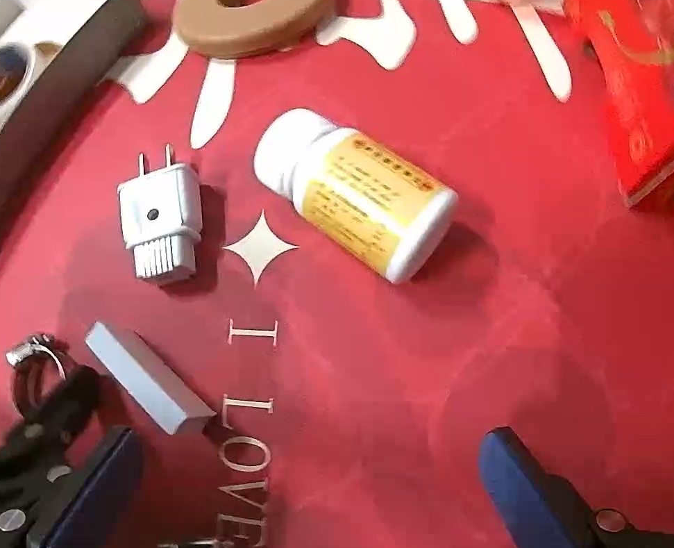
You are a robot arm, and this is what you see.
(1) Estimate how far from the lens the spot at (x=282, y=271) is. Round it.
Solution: 15 cm
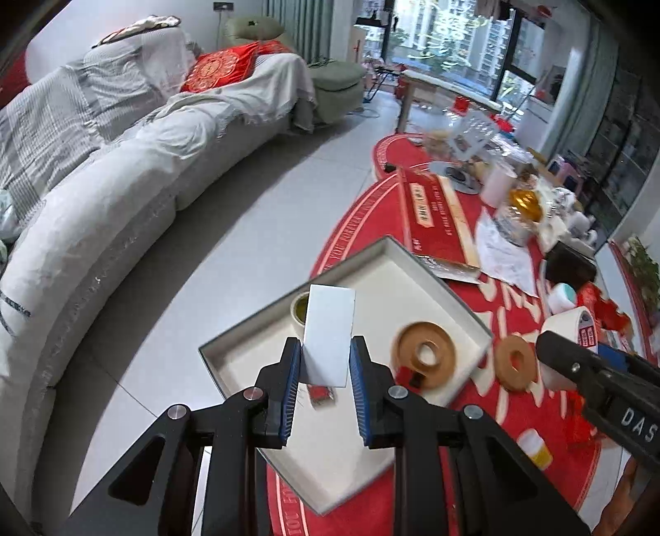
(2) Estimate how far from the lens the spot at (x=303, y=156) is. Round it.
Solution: 135 cm
